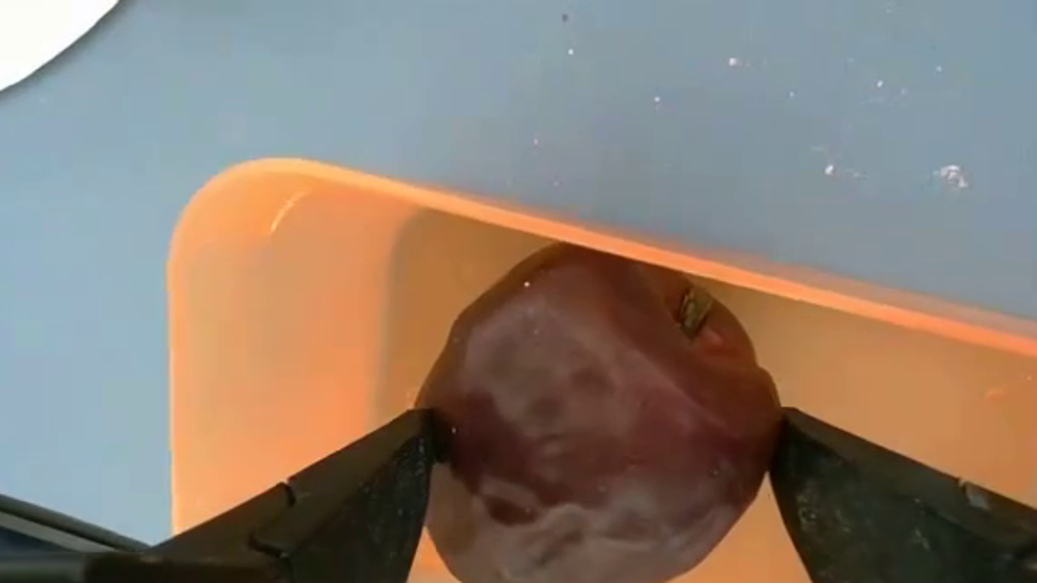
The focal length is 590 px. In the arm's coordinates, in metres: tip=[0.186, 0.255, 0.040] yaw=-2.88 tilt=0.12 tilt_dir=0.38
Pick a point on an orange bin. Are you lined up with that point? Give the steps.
Orange bin: pixel (333, 260)
Where the gripper would land: (595, 429)
Error right in the picture ≈ -0.073 m
Error up in the picture ≈ 0.017 m
Picture right, in the arm's axes = (cos(yaw), sin(yaw)) = (cos(-2.88), sin(-2.88)) = (-0.966, -0.259)
Picture up, in the arm's axes = (-sin(yaw), cos(yaw)) = (0.259, -0.966)
Move = error right · picture right + error up · picture up = -0.073 · (-0.966, -0.259) + 0.017 · (0.259, -0.966) = (0.075, 0.002) m
Goal = tip + move = (0.186, 0.255) + (0.075, 0.002) = (0.261, 0.257) m
Length of the move = √(0.075² + 0.002²) = 0.075 m
Lined up (within 0.02 m)? 0.075 ≥ 0.02, so no
